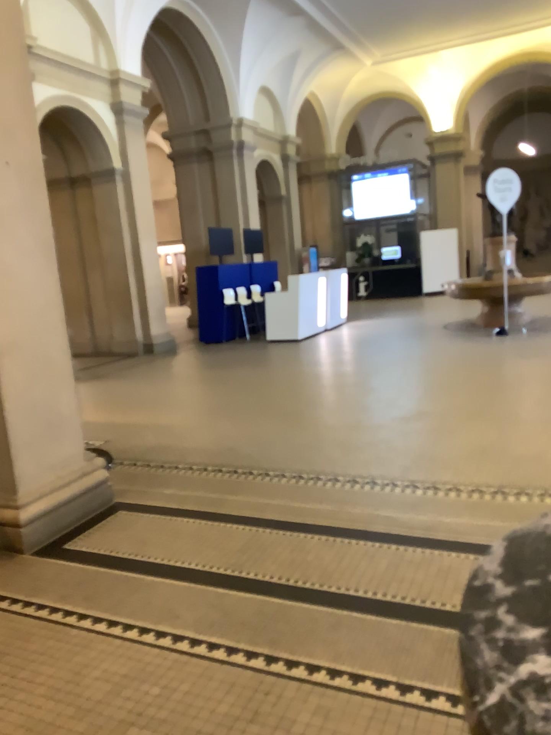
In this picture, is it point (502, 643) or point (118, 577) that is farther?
point (118, 577)

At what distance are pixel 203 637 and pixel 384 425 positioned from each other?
9.40 ft

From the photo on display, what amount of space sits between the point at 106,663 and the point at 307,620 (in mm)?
768

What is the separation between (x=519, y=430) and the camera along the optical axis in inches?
173

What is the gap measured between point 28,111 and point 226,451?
2586 mm

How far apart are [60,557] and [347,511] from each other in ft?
5.09

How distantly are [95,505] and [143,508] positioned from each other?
285mm

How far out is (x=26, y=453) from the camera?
3.31 m

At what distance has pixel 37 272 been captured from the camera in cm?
338

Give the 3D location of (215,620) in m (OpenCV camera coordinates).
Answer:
(-0.24, 1.05, 2.44)

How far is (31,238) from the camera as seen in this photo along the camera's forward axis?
3.35 m

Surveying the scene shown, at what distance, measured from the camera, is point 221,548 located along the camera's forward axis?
306 cm

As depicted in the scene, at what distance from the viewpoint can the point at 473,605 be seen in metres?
0.48

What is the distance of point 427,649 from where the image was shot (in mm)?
2137

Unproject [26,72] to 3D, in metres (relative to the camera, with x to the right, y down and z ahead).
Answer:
(-1.37, -1.59, 3.36)

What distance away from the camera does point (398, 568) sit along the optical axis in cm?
271

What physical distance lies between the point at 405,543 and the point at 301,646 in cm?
91

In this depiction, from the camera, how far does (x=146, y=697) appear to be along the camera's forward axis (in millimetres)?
2039

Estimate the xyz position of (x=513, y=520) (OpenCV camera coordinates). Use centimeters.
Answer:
(122, 81, 308)
